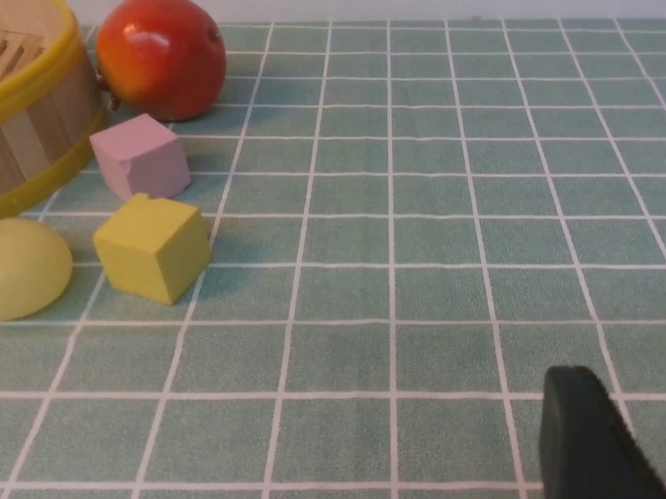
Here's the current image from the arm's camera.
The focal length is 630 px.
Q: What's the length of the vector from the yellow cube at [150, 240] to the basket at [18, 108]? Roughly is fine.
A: around 12cm
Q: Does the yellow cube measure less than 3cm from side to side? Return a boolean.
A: false
